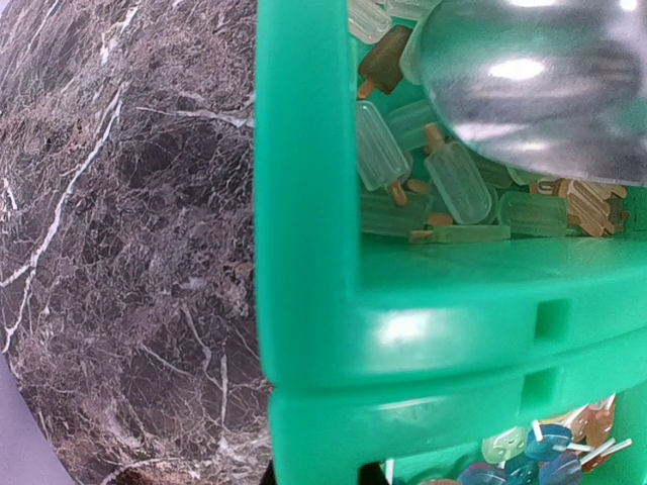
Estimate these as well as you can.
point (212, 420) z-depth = 17.7 centimeters
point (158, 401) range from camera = 18.5 centimeters
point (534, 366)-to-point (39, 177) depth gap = 16.2 centimeters
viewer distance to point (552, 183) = 10.8 centimeters
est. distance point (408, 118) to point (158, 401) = 20.5 centimeters
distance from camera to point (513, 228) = 11.0 centimeters
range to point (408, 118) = 10.8 centimeters
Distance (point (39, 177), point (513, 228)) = 29.5 centimeters
